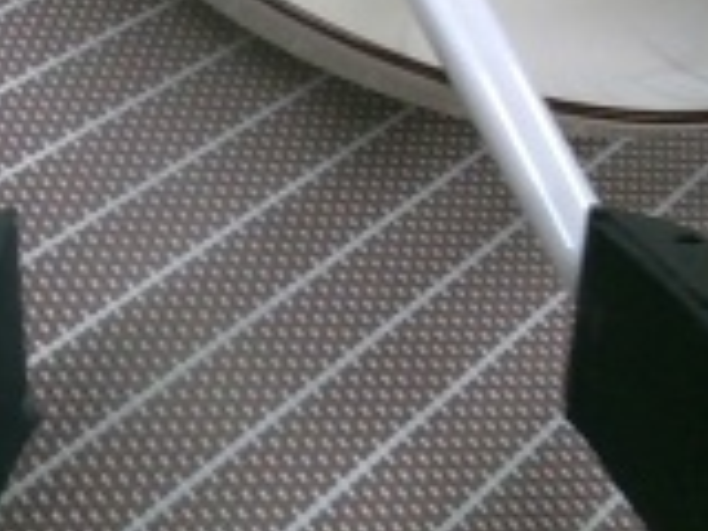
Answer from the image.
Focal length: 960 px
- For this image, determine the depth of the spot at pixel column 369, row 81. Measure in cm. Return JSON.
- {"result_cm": 12.5}
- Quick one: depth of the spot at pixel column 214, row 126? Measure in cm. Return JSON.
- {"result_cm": 14.9}
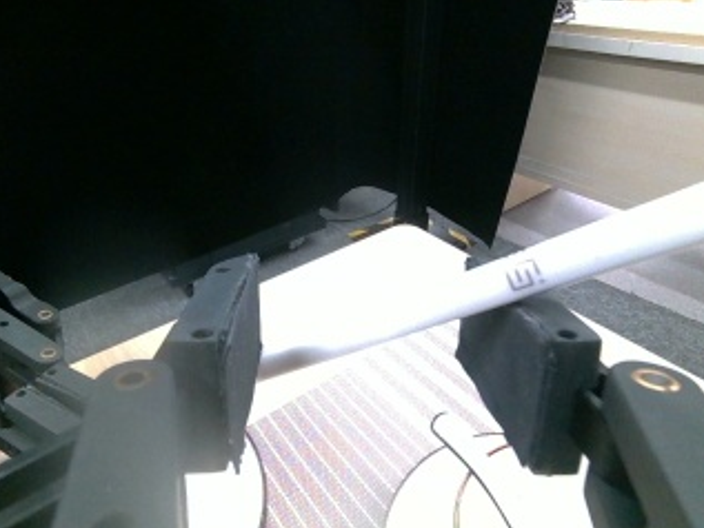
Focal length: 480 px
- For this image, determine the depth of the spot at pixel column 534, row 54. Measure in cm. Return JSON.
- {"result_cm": 118.7}
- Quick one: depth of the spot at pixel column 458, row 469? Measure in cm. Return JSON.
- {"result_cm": 33.2}
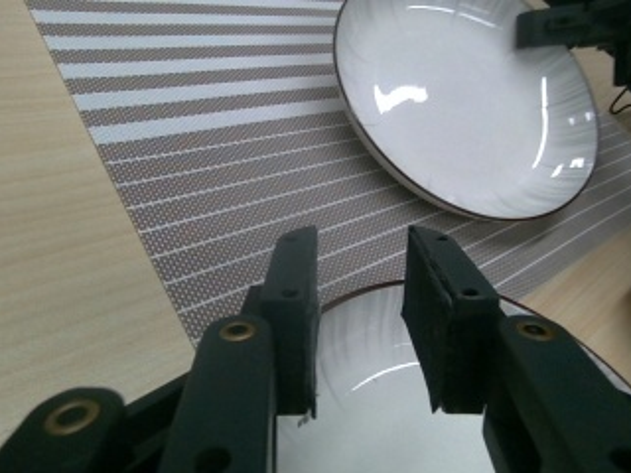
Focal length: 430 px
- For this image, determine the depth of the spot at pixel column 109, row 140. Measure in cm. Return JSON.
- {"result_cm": 19.4}
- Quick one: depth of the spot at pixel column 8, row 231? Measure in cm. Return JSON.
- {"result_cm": 15.5}
